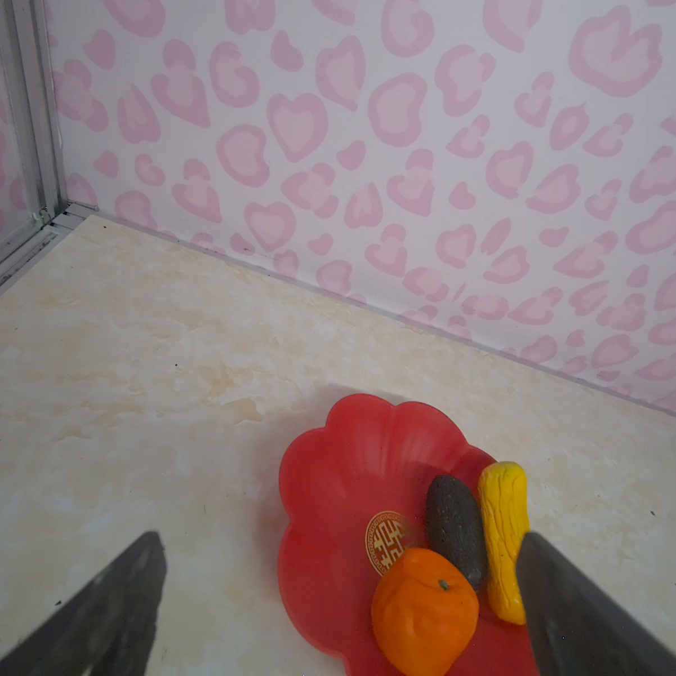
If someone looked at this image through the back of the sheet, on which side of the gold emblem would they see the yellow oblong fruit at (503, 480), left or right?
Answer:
Left
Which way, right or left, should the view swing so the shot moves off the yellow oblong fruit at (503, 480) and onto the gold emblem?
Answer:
Left
